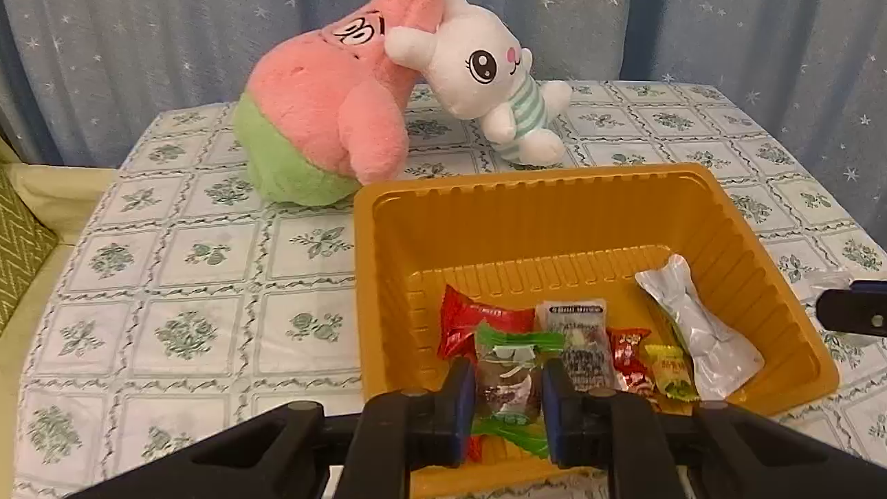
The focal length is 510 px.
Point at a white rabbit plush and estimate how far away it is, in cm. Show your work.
Pixel: (491, 85)
Edge pixels: (435, 29), (565, 149)
Size in pixels = √((565 - 435)² + (149 - 29)²) = 177 px
Real size ≈ 16.0 cm
Depth = focal length · real size / size in pixels = 510 · 16.0 / 177 = 46.1 cm
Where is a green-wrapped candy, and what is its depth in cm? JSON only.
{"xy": [507, 385], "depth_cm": 14.0}
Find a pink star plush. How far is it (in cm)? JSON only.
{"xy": [331, 113], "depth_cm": 36.3}
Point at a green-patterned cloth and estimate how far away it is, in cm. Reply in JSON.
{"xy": [181, 256], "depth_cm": 36.9}
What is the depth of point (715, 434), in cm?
8.1
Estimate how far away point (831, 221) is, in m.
0.476
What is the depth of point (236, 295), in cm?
34.7
